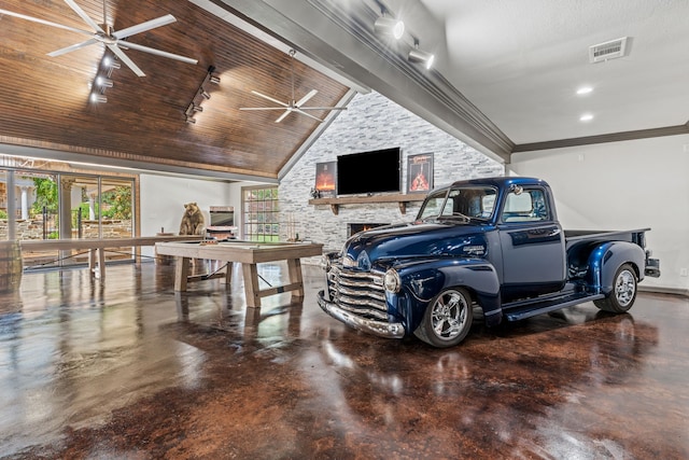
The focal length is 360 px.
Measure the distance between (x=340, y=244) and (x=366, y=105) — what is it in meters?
3.46

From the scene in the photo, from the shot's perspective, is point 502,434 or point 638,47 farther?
point 638,47

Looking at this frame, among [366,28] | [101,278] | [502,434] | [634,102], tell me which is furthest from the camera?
[101,278]

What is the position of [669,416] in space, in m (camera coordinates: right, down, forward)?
(1.87, 1.07, 2.08)

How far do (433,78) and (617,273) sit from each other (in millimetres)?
3088

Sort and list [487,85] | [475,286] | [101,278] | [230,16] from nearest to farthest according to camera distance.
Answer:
[475,286], [487,85], [230,16], [101,278]

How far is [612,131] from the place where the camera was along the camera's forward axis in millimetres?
5871

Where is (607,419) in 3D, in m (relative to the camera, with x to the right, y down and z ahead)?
(1.49, 1.07, 2.04)

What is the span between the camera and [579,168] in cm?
630

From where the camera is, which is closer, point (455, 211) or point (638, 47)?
point (638, 47)

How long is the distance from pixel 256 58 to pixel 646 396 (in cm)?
696

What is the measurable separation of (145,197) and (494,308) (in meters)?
9.85

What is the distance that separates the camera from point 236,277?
279 inches

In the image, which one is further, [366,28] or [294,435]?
[366,28]

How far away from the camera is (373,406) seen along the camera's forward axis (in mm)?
2189

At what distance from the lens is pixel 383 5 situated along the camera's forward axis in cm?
236

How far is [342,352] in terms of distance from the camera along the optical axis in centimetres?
311

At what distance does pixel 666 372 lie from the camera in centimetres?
267

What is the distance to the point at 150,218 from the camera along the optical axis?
33.6 feet

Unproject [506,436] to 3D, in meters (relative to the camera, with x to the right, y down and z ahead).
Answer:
(0.84, 1.08, 1.88)

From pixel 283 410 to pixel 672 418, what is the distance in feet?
7.32

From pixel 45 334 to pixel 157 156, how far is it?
552cm

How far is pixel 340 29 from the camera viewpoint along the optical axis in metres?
2.41
